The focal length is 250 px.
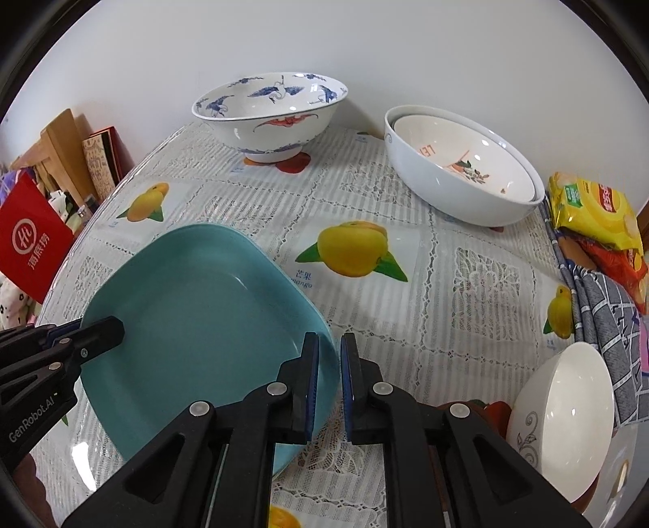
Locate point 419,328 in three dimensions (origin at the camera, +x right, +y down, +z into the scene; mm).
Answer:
(66, 38, 173)

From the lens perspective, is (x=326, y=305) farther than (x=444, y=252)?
No

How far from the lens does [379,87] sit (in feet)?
0.89

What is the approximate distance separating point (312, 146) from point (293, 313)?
0.25 metres

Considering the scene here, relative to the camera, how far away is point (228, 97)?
0.25 metres

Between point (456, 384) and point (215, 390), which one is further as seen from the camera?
point (456, 384)

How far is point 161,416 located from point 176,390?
0.02 meters

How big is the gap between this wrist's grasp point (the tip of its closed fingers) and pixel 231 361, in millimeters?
60

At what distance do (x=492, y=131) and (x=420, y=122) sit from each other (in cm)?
10.8

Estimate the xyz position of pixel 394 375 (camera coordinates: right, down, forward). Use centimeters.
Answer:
(4.3, 6.6, 15.5)

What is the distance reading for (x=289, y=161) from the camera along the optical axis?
0.27 meters

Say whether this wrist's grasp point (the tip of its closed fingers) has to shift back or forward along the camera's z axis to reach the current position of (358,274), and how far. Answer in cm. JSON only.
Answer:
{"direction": "forward", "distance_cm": 6.3}

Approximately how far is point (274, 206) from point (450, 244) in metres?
0.17

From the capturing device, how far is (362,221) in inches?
8.79

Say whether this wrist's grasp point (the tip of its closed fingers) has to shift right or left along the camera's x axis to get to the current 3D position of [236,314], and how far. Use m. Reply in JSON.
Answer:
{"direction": "left", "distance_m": 0.057}

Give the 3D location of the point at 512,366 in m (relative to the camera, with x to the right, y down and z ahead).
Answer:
(0.151, 0.074, 0.157)

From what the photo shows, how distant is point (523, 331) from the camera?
0.17m

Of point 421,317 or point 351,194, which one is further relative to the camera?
point 351,194

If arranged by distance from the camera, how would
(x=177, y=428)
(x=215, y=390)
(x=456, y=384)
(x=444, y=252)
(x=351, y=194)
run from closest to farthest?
(x=177, y=428) < (x=215, y=390) < (x=456, y=384) < (x=444, y=252) < (x=351, y=194)

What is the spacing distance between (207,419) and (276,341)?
0.263 ft

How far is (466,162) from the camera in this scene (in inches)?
10.86

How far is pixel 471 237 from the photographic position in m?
0.22

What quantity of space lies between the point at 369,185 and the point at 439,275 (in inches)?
4.87

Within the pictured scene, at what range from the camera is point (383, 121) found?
314mm

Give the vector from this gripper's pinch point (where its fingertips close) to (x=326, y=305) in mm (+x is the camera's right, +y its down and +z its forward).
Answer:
(-3, -16, 50)

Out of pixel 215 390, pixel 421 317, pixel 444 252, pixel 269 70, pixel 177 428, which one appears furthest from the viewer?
pixel 269 70

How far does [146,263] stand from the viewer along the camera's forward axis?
12.7cm
